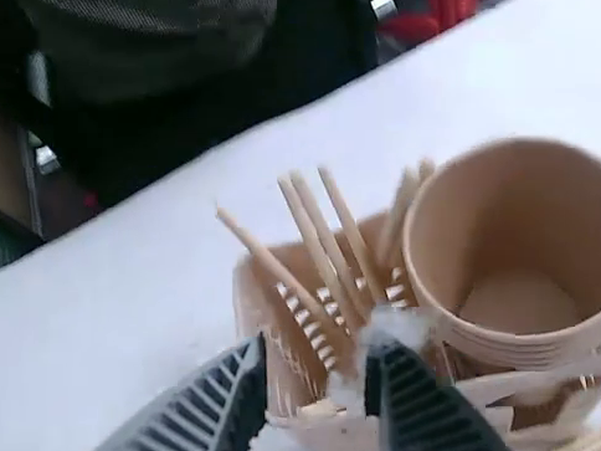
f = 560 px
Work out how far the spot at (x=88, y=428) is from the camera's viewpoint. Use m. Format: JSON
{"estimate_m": 0.348}
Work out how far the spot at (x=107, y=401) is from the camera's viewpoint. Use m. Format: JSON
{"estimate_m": 0.353}
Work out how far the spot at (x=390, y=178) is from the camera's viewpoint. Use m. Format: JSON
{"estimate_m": 0.392}
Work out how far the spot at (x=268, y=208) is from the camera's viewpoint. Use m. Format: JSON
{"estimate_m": 0.399}
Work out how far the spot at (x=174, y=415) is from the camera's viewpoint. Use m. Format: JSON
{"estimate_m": 0.097}
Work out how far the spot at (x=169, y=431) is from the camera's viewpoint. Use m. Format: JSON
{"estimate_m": 0.093}
